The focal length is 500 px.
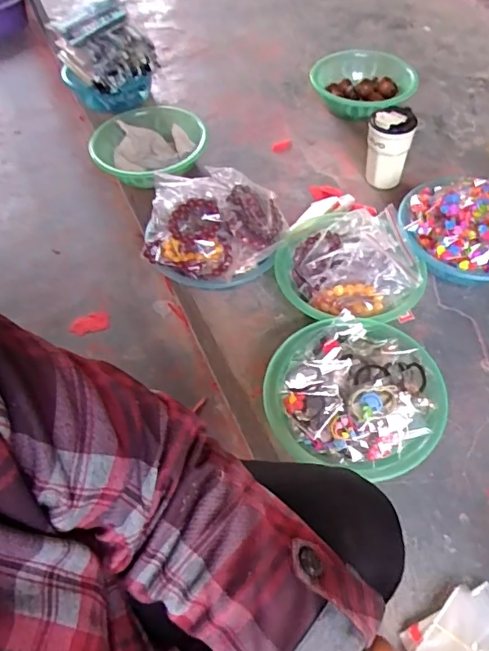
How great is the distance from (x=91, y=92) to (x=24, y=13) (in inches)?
53.33

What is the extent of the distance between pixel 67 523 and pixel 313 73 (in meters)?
1.150

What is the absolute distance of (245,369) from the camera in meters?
0.792

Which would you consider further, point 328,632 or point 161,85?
point 161,85

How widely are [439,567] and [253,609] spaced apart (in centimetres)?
40.0

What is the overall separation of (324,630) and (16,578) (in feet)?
0.564

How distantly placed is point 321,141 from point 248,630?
1041 mm

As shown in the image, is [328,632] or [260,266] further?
[260,266]

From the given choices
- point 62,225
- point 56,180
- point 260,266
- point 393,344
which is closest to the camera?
point 393,344

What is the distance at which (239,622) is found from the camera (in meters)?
0.298

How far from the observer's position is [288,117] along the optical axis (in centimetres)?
118.3

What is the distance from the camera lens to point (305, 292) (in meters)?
0.804

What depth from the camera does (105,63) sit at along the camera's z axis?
1.235 metres

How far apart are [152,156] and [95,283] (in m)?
0.320

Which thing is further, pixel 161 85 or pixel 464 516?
pixel 161 85

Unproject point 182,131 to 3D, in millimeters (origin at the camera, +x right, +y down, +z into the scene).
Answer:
(-134, -424, 1115)

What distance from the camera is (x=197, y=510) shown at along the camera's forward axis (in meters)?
0.320

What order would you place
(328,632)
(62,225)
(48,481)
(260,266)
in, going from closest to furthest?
(48,481)
(328,632)
(260,266)
(62,225)

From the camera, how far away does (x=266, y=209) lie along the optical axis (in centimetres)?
83.5

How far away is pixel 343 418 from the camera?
0.641 meters

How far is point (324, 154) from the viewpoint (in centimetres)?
109.8

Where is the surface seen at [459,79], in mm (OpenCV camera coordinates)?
(530, -604, 1232)

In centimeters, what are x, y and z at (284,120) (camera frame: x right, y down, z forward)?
(9.6, -47.8, 118.2)
